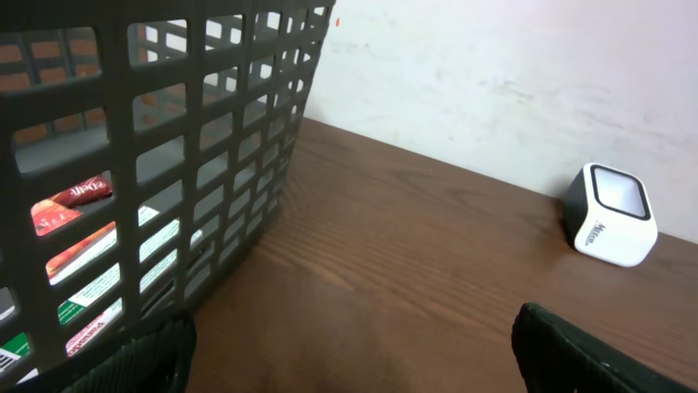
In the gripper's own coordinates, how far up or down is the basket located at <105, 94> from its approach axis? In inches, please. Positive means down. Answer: -2.1
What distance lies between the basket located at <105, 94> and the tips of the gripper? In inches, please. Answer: 3.9
